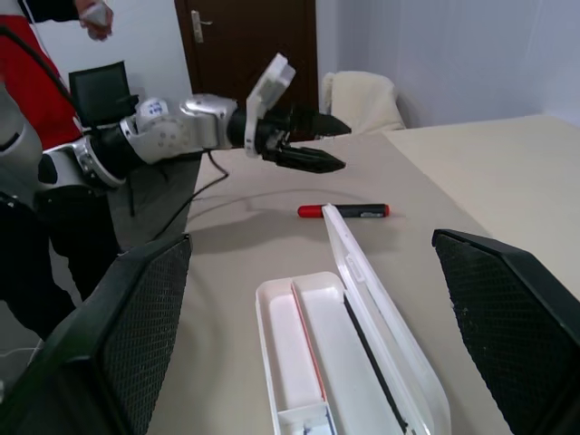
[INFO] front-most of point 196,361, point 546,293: Point 546,293.
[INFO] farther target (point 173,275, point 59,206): Point 59,206.
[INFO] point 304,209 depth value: 504 millimetres.
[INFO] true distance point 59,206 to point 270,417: 312 millimetres.
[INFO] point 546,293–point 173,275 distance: 77 millimetres.
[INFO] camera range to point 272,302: 372 millimetres.
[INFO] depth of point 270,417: 272 millimetres.
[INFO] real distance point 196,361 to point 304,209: 253 millimetres.
